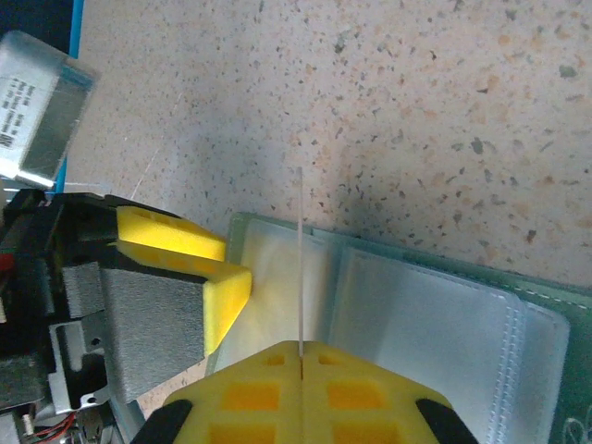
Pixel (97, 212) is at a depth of 16 centimetres.
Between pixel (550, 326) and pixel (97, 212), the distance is 17 centimetres.
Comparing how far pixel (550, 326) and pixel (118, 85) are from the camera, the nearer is pixel (550, 326).
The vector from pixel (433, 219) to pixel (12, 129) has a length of 13 centimetres.
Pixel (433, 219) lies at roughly 12 centimetres from the camera.
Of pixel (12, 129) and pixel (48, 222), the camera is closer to pixel (12, 129).
